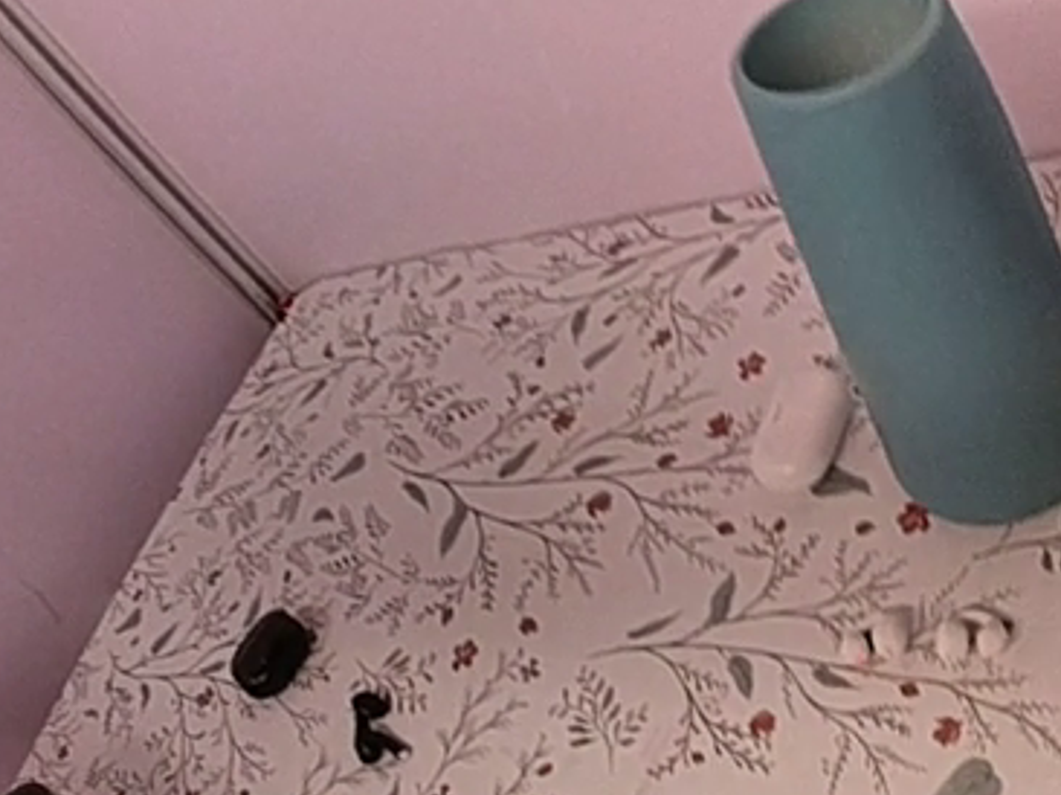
<question>Out of the small white pebble-shaped case at pixel (810, 410) and the tall matte blue cylindrical vase, which is the smaller object in actual size?
A. the small white pebble-shaped case
B. the tall matte blue cylindrical vase</question>
<answer>A.</answer>
<question>If the camera stays put, does the tall matte blue cylindrical vase need to go right or left to end up horizontally centred?
A. right
B. left</question>
<answer>B.</answer>
<question>For the small white pebble-shaped case at pixel (810, 410) to reach the tall matte blue cylindrical vase, which depth direction relative to the camera is needed: farther or closer?
A. farther
B. closer</question>
<answer>B.</answer>
